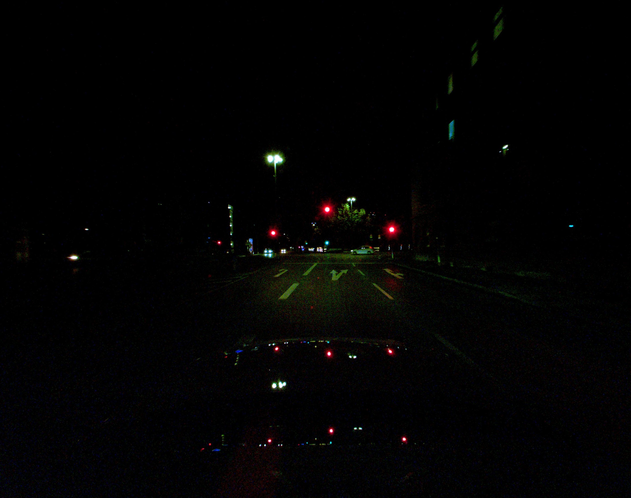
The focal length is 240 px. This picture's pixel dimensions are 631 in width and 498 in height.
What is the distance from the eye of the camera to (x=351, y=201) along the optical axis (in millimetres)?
55227

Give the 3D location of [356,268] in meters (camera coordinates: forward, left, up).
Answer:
(16.53, -2.57, -1.47)

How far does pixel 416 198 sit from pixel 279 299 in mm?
17621

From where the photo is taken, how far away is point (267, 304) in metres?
6.54

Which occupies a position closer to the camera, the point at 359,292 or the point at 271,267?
the point at 359,292

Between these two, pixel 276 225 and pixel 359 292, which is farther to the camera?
pixel 276 225

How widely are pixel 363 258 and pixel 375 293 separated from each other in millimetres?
22107

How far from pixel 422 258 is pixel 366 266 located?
5.20m

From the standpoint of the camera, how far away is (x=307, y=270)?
1572 cm

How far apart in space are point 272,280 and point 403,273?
7233 millimetres

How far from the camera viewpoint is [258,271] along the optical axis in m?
14.6

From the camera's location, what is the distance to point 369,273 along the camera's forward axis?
13.7m

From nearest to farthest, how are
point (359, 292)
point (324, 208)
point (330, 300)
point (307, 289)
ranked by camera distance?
point (330, 300) → point (359, 292) → point (307, 289) → point (324, 208)

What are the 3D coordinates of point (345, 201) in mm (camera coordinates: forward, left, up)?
(58046, -6208, 11150)

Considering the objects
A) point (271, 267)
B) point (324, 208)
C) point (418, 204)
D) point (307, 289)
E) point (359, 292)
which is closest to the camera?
point (359, 292)

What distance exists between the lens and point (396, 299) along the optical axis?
22.5 feet

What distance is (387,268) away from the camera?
16.6 metres

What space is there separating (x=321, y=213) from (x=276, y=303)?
74.3 feet

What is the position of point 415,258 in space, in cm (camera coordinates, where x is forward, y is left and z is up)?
(2111, -858, -97)

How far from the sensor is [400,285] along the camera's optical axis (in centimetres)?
941

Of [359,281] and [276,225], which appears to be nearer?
[359,281]

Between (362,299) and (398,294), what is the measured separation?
144 centimetres

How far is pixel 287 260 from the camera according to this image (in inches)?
1085
